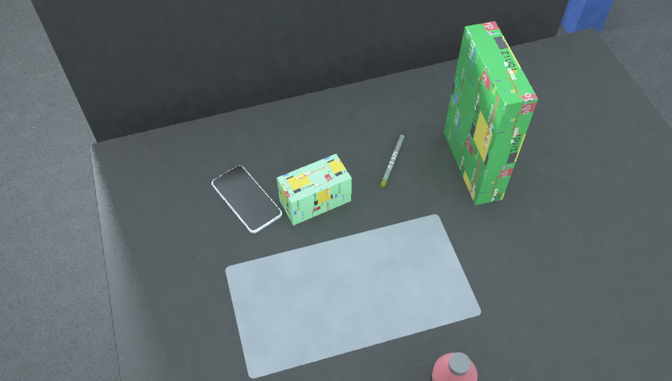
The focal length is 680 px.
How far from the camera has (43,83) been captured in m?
2.523

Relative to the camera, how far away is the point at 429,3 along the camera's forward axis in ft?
4.995

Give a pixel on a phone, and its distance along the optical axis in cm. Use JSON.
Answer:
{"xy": [246, 198], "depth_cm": 128.4}

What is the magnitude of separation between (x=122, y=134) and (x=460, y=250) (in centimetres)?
82.4

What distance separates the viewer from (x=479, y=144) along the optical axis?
1.198 m

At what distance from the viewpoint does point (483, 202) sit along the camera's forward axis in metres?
1.283

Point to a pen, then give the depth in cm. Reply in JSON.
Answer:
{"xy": [392, 160], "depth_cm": 133.3}

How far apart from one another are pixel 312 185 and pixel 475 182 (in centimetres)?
30.3

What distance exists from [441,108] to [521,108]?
1.194 feet

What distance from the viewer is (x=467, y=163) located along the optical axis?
1.276 metres

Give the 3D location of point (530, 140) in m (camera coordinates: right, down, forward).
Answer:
(0.394, -0.100, 1.372)

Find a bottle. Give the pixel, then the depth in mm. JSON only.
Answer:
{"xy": [454, 368], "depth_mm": 947}

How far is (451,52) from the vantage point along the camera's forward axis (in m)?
1.677

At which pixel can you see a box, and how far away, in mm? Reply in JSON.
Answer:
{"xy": [487, 112], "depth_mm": 1128}

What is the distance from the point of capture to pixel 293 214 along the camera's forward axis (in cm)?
123.0

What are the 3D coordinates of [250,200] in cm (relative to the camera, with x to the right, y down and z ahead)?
(-16.3, 1.9, 128.2)

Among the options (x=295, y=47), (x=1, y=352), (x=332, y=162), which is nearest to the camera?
(x=332, y=162)

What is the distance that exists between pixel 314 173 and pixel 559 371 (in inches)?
21.02

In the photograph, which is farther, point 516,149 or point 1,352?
point 1,352

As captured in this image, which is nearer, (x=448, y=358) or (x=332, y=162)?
(x=448, y=358)

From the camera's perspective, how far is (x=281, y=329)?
1.141 m
